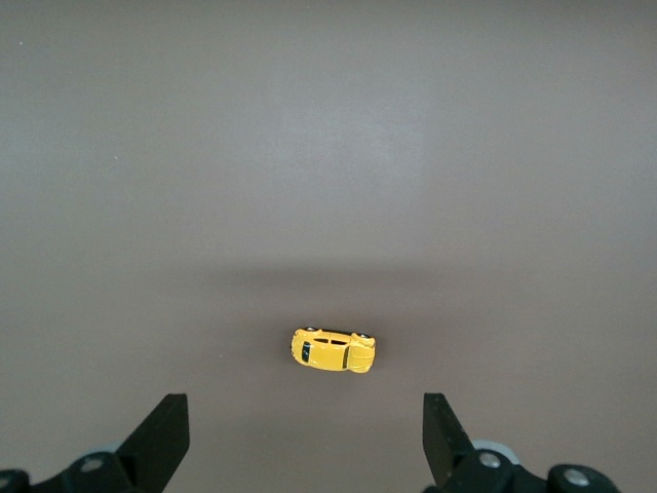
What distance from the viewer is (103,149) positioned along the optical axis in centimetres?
49.6

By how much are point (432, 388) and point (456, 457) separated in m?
0.444

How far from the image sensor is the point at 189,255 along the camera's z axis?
1.677ft

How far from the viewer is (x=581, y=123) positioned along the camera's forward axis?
48.1cm

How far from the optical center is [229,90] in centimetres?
48.4

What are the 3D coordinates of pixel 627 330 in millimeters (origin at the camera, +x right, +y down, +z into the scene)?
(384, 103, 512)

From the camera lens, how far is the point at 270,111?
1.595 ft

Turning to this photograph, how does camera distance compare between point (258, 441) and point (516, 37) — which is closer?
point (516, 37)

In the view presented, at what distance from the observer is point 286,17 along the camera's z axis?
1.549 ft

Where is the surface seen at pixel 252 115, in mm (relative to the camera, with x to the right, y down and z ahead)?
(-98, -166, 487)

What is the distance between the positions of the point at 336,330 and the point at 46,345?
39.0 cm

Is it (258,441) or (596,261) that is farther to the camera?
(258,441)

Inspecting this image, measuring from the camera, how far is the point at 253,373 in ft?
1.737

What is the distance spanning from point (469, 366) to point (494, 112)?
323mm

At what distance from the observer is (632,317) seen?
20.06 inches

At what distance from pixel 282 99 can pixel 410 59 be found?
0.161 m

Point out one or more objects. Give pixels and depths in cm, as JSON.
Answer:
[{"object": "yellow beetle car", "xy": [333, 350], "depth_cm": 48.4}]

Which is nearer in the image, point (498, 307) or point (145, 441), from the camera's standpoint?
point (145, 441)
